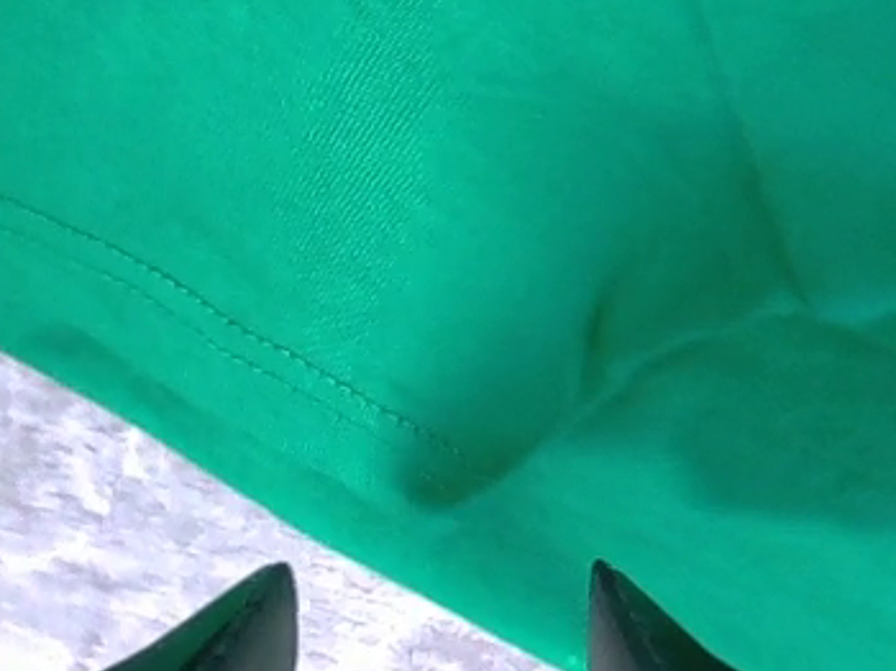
### Which side edge of the image, right or left, would the green cloth seen at 764,231 reach if pushed sideways along the longest route out?
left

### Relative to the green cloth seen at 764,231, is the camera's pointing error a rightward one?
no

